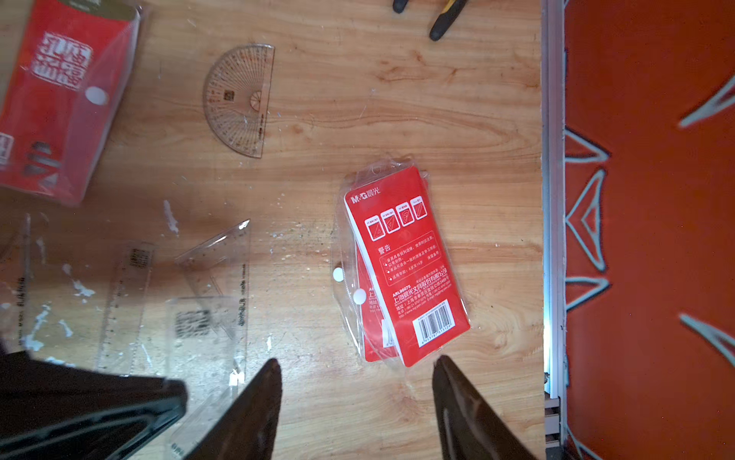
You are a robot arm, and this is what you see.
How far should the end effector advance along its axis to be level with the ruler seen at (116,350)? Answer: about 9.0 centimetres
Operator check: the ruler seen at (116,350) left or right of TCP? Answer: left
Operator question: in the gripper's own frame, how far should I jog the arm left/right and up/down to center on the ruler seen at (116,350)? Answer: left: 21.3 centimetres and down: 10.4 centimetres
